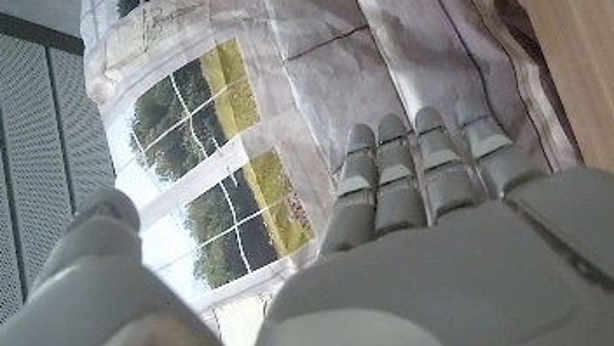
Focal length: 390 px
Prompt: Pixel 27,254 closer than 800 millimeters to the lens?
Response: nope

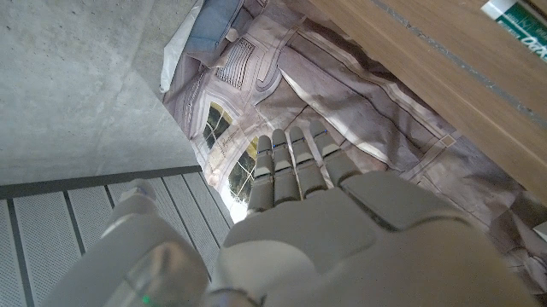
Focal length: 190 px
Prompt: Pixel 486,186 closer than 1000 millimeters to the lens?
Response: yep

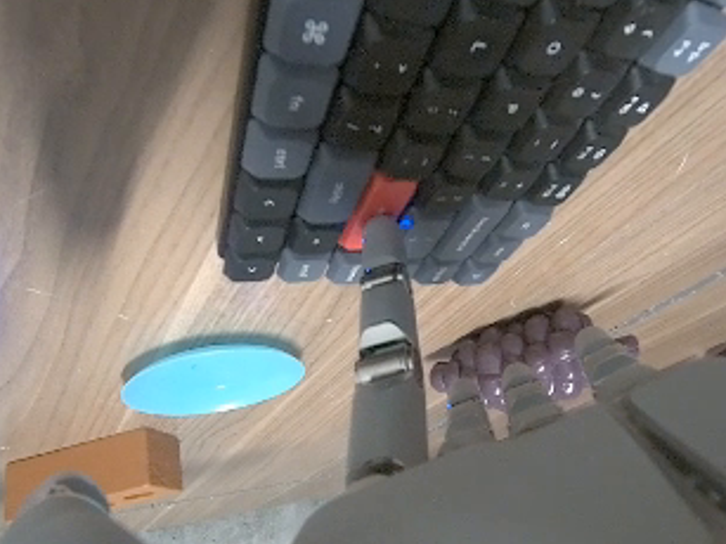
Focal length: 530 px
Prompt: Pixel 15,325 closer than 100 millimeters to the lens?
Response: nope

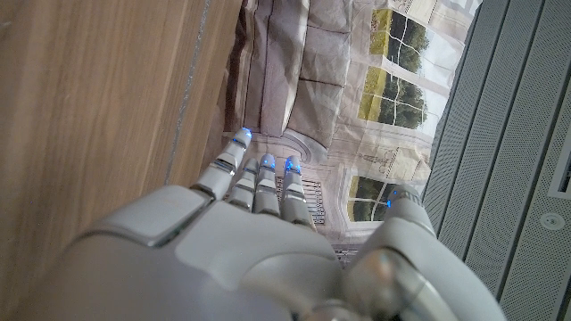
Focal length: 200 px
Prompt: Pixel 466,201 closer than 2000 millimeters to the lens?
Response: yep

